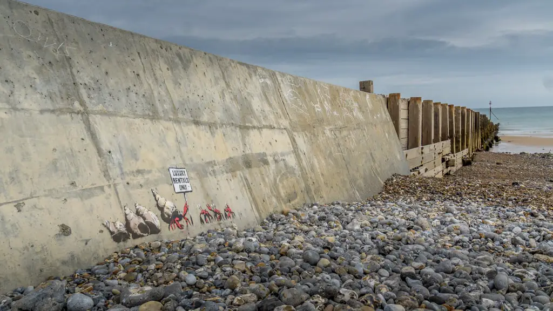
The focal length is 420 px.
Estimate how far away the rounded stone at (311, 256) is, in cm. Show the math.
Opposite edges: (302, 256), (320, 256)
True span ≈ 13.9 cm
Span in pixels = 320 - 302 = 18 px
Depth = focal length * true span / span in pixels = 420 * 13.9 / 18 = 324.3 cm
